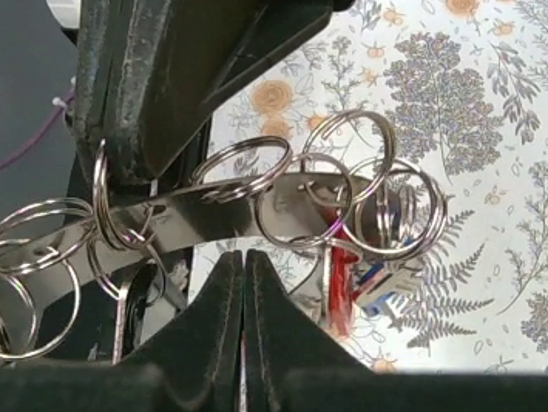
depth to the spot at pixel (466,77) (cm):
54
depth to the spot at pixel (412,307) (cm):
46
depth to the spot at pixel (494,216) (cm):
48
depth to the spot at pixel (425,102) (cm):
53
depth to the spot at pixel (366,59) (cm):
57
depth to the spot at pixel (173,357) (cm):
8
